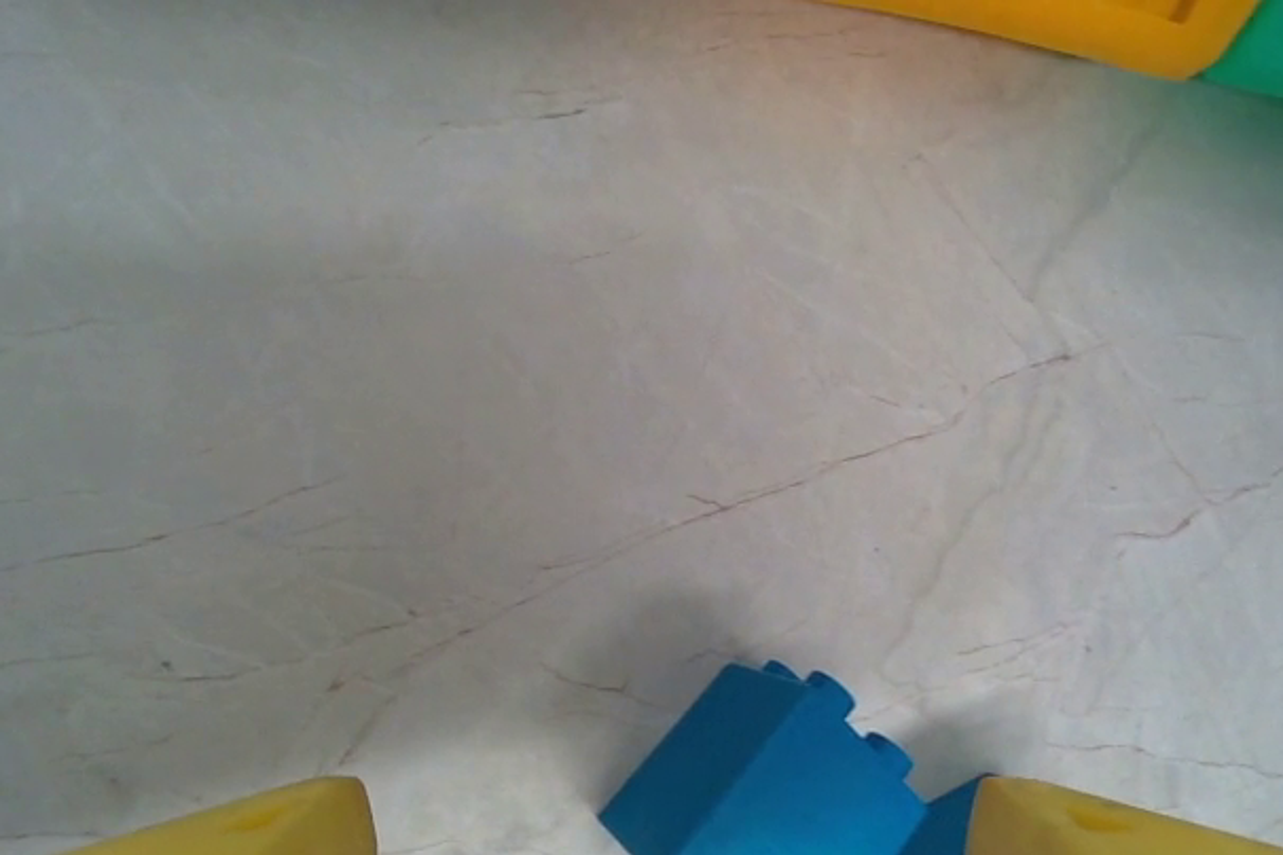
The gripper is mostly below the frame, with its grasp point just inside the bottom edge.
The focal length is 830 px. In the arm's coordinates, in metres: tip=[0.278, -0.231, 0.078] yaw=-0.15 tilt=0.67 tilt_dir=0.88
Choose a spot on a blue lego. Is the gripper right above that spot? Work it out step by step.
Blue lego: pixel (765, 813)
Going straight down, the gripper lands at: (543, 741)
Gap right in the image ~ 0.028 m
Gap up in the image ~ -0.008 m
Image right, in the arm's axes = (cos(yaw), sin(yaw)) = (cos(-0.15), sin(-0.15)) = (0.989, -0.149)
Image up, in the arm's axes = (-sin(yaw), cos(yaw)) = (0.149, 0.989)
Move = gap right * image right + gap up * image up = 0.028 * (0.989, -0.149) + (-0.008) * (0.149, 0.989) = (0.027, -0.012) m
New position = tip + move = (0.278, -0.231) + (0.027, -0.012) = (0.305, -0.243) m
Length of the move = sqrt(0.027**2 + (-0.012)**2) = 0.030 m
Lined up (within 0.02 m)? 0.030 >= 0.02, so no
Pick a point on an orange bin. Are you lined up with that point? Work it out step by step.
Orange bin: pixel (1154, 37)
Going straight down, the gripper lands at: (543, 741)
Gap right in the image ~ 0.112 m
Gap up in the image ~ 0.135 m
Image right, in the arm's axes = (cos(yaw), sin(yaw)) = (cos(-0.15), sin(-0.15)) = (0.989, -0.149)
Image up, in the arm's axes = (-sin(yaw), cos(yaw)) = (0.149, 0.989)
Move = gap right * image right + gap up * image up = 0.112 * (0.989, -0.149) + 0.135 * (0.149, 0.989) = (0.131, 0.117) m
New position = tip + move = (0.278, -0.231) + (0.131, 0.117) = (0.409, -0.114) m
Length of the move = sqrt(0.131**2 + 0.117**2) = 0.176 m
Lined up (within 0.02 m)? 0.176 >= 0.02, so no
